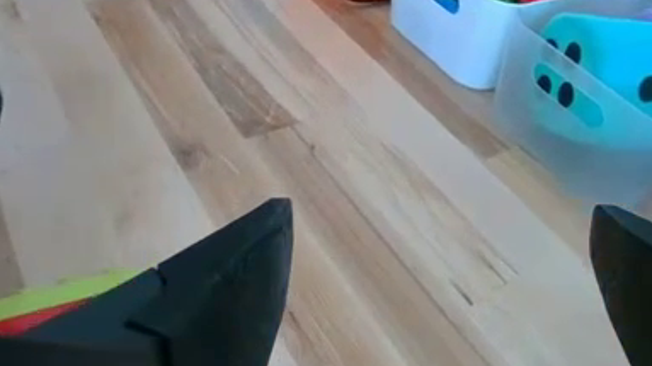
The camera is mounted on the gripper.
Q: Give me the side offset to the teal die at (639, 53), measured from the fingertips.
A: right 0.140 m
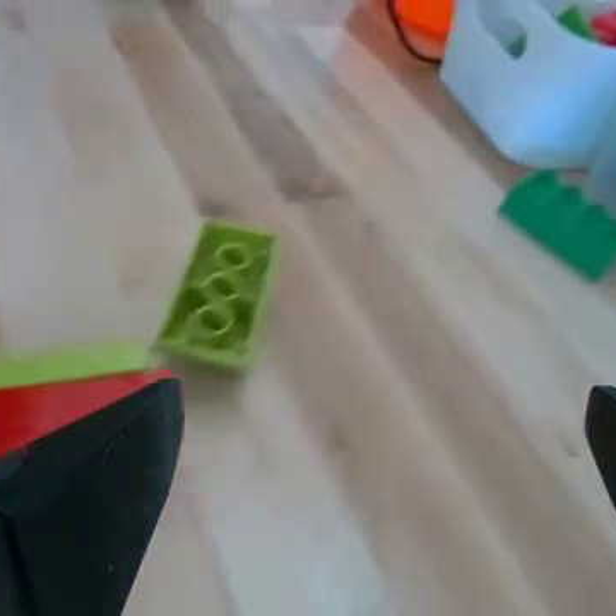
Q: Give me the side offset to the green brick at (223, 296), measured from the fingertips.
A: left 0.053 m
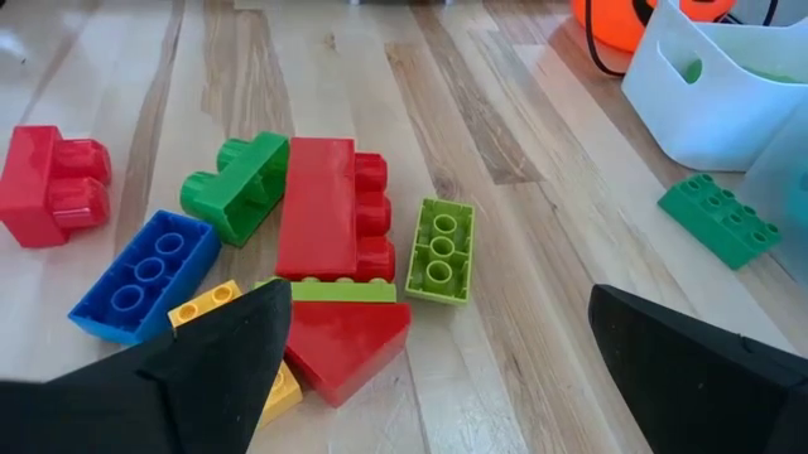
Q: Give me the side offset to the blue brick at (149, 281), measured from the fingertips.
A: left 0.129 m
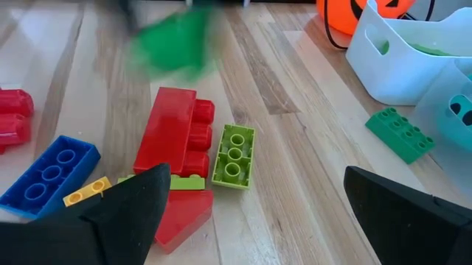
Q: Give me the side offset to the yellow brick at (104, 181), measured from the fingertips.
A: left 0.113 m
